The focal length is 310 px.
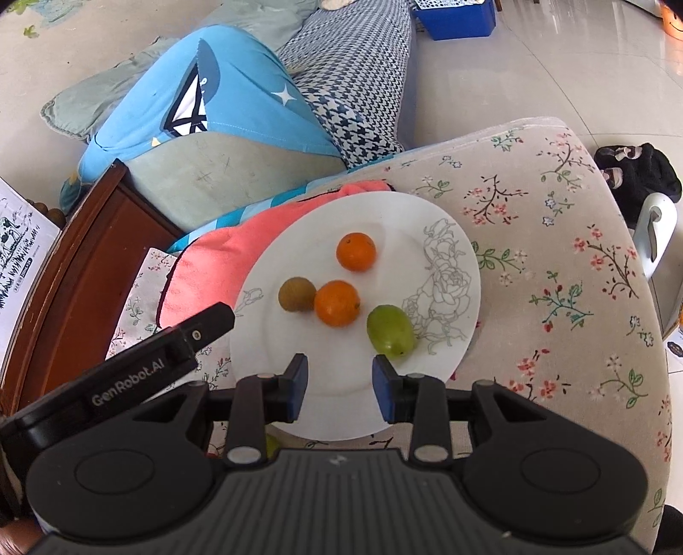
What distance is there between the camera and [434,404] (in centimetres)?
7.8

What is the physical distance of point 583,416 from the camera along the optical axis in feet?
0.417

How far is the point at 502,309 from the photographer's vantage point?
18.6 centimetres

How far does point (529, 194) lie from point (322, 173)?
0.822 feet

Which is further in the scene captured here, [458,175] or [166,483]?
[458,175]

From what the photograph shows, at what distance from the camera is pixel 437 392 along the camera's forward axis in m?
0.084

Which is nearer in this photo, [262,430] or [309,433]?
[262,430]

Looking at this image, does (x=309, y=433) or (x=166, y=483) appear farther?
(x=309, y=433)

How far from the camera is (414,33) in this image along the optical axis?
3.596 feet

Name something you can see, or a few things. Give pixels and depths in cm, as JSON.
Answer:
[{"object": "brown kiwi", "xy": [296, 294], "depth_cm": 24.6}, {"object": "green fruit", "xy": [390, 331], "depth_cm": 18.5}, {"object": "white plate", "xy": [363, 410], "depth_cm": 18.6}]

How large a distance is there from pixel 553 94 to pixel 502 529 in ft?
3.657

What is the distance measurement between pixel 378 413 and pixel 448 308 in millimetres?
78

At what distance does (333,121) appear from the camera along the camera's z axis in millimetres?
397

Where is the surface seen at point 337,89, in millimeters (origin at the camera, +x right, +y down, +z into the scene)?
(0, -302, 419)

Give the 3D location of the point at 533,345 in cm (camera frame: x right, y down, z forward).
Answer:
(11.9, 3.5, 16.4)

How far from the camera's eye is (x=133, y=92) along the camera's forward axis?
29.1 cm

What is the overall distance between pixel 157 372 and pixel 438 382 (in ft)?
0.360

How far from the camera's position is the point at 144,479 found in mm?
43
